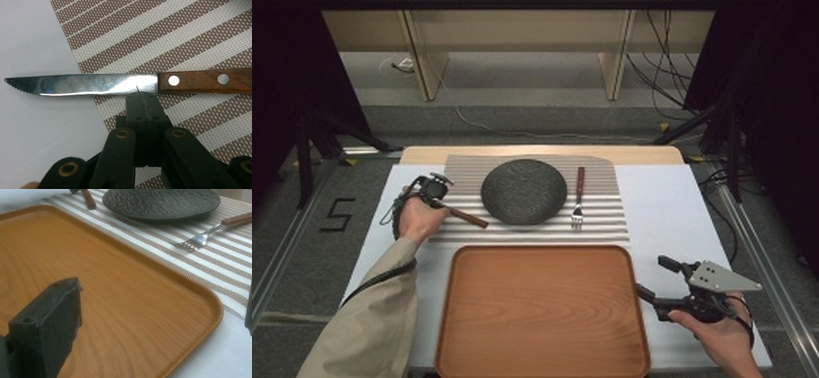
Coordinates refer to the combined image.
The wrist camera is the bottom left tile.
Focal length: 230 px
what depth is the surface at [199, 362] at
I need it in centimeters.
~17.4 cm
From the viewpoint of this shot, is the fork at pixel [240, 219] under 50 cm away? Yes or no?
yes
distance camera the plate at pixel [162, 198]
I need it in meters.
~0.425 m
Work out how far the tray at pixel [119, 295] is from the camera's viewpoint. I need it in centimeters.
~23.4 cm
